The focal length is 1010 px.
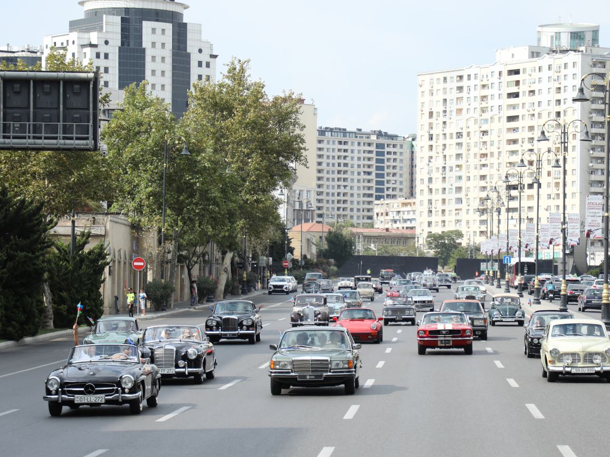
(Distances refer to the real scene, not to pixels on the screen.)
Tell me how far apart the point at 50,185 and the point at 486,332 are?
23.0 metres

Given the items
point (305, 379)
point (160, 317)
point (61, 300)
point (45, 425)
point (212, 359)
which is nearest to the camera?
point (45, 425)

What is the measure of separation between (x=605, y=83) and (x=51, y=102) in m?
22.5

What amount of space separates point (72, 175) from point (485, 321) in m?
22.0

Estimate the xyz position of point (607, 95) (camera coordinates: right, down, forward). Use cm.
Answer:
(1245, -551, 4106)

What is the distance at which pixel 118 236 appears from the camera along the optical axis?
67006mm

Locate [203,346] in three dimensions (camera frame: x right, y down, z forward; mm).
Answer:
(-2460, 2854, 24570)

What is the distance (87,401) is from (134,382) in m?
0.87

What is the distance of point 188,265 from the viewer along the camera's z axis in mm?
77132

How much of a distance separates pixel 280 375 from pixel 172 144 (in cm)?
4797

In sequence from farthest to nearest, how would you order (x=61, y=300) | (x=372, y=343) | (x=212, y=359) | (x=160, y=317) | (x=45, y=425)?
(x=160, y=317)
(x=61, y=300)
(x=372, y=343)
(x=212, y=359)
(x=45, y=425)

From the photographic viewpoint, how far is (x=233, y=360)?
31116 mm

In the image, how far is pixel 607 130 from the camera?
4178 centimetres

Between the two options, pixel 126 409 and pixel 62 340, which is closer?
pixel 126 409

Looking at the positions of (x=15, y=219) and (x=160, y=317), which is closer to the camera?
(x=15, y=219)

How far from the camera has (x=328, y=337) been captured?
21.7 metres

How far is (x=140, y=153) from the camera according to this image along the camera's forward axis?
68.0 m

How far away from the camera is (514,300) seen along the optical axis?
5226cm

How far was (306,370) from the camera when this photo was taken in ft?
67.0

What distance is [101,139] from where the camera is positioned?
6892cm

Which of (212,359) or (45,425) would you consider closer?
(45,425)

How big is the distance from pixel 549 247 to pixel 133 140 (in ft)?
102

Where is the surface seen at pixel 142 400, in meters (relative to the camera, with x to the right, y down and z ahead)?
(-3.01, 3.19, 18.79)
